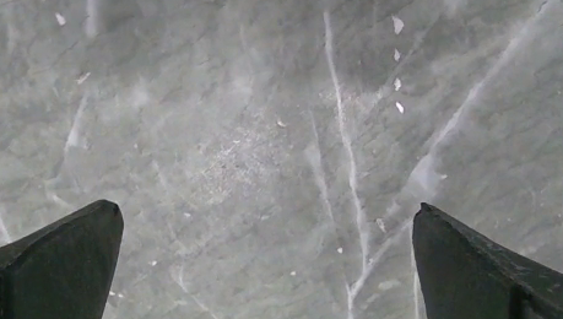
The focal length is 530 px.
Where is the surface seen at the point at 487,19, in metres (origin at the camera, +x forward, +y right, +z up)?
(0.173, 0.068, 0.047)

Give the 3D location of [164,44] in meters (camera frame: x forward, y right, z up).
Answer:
(0.177, -0.039, 0.039)

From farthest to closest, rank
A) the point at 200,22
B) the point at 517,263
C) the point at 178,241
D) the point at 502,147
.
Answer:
the point at 178,241
the point at 502,147
the point at 200,22
the point at 517,263

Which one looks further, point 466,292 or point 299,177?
point 299,177

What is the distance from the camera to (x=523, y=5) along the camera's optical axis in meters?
0.171

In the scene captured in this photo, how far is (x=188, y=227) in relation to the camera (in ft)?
0.706

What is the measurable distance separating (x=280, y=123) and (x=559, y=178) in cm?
11.1

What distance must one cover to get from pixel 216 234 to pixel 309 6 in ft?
0.325

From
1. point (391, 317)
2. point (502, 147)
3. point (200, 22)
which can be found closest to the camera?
point (200, 22)

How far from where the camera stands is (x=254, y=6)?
0.562 feet

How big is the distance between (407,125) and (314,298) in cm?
9.1

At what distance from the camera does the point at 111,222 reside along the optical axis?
0.468 feet

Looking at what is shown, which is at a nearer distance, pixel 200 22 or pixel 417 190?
pixel 200 22

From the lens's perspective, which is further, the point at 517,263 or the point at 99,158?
the point at 99,158

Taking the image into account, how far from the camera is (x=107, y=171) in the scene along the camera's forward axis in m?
0.202

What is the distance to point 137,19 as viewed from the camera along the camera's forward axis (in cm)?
17.3

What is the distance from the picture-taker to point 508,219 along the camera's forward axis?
0.702ft

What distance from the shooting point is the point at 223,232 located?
8.53 inches

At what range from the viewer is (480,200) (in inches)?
8.24

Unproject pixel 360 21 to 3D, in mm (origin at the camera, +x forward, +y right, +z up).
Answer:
(174, 26, 46)

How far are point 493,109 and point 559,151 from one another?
0.110 feet

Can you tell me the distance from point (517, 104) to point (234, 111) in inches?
3.99
